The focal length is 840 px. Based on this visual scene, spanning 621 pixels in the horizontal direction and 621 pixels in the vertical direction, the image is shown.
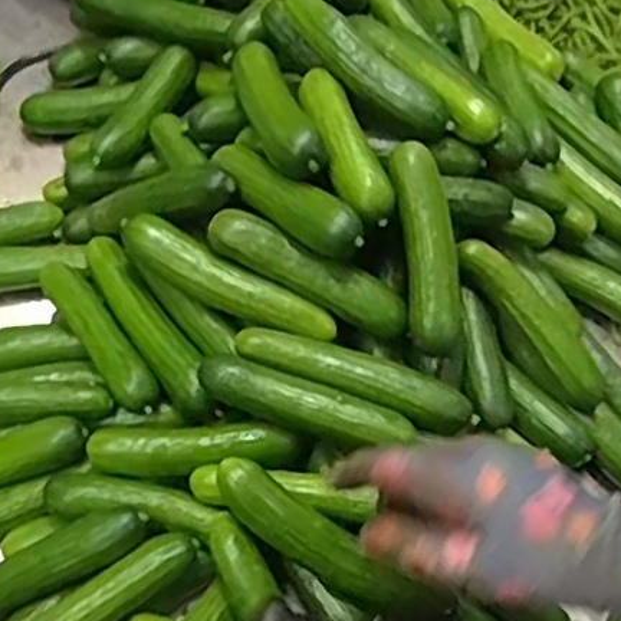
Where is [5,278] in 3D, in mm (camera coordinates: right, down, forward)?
(-213, -22, 579)

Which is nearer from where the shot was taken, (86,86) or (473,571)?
(473,571)

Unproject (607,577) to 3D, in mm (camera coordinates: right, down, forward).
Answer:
(126, 114, 358)

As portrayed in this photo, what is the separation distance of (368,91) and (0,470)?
0.329 m

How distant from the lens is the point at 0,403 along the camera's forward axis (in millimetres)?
508

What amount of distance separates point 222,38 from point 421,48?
0.472 ft

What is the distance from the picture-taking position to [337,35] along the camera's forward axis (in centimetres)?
53.6

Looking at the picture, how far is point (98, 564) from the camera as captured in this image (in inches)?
18.06

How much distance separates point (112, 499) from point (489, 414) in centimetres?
23.7

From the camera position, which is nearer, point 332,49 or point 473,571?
point 473,571

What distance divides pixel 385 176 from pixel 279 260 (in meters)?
0.080

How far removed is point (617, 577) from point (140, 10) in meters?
0.500

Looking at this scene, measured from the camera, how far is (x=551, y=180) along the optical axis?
23.62 inches

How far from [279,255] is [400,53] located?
0.529 feet

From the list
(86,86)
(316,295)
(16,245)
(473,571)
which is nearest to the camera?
(473,571)

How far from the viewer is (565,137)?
64.0 cm

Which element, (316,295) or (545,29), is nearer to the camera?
(316,295)

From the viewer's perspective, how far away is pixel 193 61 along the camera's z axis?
0.639 metres

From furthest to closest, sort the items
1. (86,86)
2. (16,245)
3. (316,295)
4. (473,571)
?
(86,86) → (16,245) → (316,295) → (473,571)

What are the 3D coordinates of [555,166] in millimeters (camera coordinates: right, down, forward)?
(170, -99, 605)

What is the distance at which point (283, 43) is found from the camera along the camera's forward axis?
57.0 centimetres

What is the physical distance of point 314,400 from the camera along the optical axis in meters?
0.490

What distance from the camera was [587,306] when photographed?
62.3 centimetres
